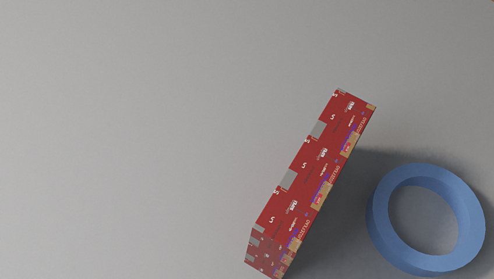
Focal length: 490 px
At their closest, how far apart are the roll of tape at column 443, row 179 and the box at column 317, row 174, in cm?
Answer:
3.6 cm
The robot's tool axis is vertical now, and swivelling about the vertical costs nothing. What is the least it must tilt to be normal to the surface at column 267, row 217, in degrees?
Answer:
0 deg
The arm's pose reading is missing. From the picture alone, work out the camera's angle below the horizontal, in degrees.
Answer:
62 deg
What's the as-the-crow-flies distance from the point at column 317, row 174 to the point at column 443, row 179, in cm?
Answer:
16.4 cm
